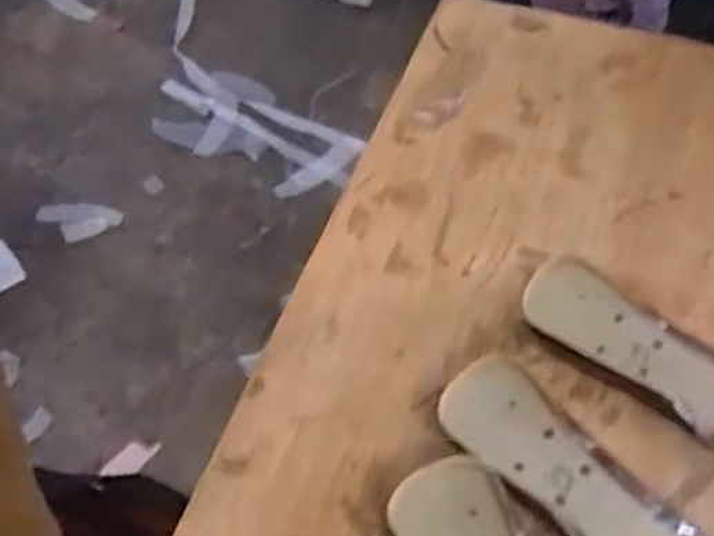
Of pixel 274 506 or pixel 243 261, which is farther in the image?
pixel 243 261

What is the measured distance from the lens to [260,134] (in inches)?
58.35

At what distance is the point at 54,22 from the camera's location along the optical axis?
1677 millimetres

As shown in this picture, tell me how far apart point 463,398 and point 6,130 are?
136.7cm

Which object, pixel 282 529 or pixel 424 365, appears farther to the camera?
pixel 424 365

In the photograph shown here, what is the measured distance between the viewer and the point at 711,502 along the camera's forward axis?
363 millimetres

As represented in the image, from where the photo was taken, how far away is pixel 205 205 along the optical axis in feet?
4.557

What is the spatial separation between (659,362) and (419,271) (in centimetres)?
12.0

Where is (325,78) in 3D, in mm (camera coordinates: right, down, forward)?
(-60, -358, 1603)

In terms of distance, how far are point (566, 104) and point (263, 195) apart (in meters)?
0.933

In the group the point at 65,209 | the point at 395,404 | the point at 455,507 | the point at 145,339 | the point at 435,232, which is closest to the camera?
the point at 455,507

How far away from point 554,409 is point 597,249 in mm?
102

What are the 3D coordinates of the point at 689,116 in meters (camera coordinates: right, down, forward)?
(0.192, -0.088, 0.495)

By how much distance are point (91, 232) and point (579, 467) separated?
113.9cm

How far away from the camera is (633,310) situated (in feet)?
1.321

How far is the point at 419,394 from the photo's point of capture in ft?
1.286

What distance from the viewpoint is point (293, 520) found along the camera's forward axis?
0.358m

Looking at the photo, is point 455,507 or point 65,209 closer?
point 455,507

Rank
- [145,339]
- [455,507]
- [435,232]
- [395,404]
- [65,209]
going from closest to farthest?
[455,507] < [395,404] < [435,232] < [145,339] < [65,209]

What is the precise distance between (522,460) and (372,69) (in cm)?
124.6

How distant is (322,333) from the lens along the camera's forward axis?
408 mm

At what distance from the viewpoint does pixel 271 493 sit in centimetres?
36.4

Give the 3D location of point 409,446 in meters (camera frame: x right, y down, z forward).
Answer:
(0.023, 0.078, 0.377)
